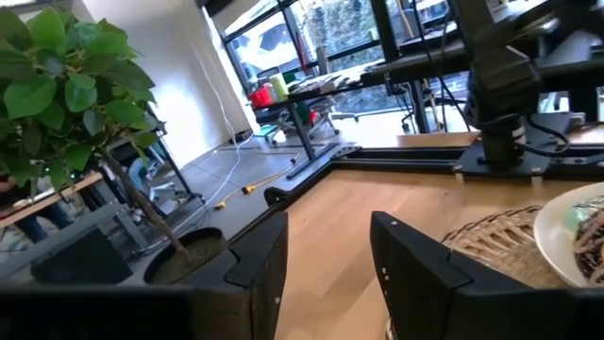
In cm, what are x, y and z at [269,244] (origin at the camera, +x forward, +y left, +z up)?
(7.7, 0.9, -1.8)

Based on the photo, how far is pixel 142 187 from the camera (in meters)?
3.518

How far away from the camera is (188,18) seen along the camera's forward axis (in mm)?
4854

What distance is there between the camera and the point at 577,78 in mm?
577

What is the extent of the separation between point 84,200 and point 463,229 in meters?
4.065

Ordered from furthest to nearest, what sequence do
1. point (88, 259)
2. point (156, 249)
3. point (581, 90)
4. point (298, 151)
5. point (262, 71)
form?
point (262, 71) > point (298, 151) > point (156, 249) > point (88, 259) > point (581, 90)

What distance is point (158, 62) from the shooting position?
4.731 meters

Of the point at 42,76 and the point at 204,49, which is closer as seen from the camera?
the point at 42,76

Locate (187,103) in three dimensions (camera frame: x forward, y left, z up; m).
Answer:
(5.071, 1.955, 1.164)

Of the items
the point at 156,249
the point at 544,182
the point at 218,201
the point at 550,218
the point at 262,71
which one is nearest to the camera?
the point at 550,218

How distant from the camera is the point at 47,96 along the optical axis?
25.4 cm

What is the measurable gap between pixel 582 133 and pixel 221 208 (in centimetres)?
308.5

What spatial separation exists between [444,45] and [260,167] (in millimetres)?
3302

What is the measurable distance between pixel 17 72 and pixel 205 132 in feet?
17.450

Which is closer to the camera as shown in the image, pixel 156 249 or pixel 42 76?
pixel 42 76

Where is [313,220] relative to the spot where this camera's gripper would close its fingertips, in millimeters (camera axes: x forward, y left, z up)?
(473, -7, -71)

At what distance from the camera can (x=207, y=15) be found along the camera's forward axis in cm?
500.9

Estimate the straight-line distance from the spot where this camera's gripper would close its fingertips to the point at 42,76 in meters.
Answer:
0.291

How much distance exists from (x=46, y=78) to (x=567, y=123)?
0.693 meters

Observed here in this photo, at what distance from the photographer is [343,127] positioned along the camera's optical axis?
4.054 m

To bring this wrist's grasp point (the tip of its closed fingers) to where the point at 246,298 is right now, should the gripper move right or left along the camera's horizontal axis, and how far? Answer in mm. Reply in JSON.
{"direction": "left", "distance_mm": 20}

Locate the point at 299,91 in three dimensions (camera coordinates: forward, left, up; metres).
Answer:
(2.474, 0.041, 0.665)

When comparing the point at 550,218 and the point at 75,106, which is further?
the point at 550,218

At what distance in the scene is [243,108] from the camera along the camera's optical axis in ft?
18.068

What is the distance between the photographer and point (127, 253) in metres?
2.987

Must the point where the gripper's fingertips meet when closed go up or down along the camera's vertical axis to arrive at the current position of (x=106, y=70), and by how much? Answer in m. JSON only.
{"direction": "up", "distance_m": 0.118}

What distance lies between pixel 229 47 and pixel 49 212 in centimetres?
349.7
